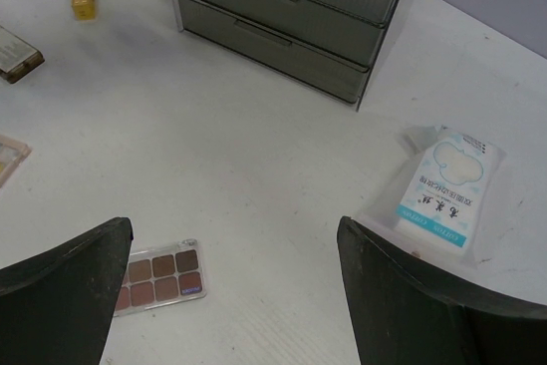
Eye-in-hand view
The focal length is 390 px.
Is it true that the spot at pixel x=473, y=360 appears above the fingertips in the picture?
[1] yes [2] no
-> 2
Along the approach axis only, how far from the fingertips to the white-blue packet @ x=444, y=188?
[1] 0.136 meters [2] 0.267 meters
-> 1
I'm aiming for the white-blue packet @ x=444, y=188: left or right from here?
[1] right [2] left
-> 1
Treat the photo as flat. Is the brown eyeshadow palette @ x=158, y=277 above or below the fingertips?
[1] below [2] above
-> 1
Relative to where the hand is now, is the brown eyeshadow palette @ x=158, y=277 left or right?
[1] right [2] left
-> 2
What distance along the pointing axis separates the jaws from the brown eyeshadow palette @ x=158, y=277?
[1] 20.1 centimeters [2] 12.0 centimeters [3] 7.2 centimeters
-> 3
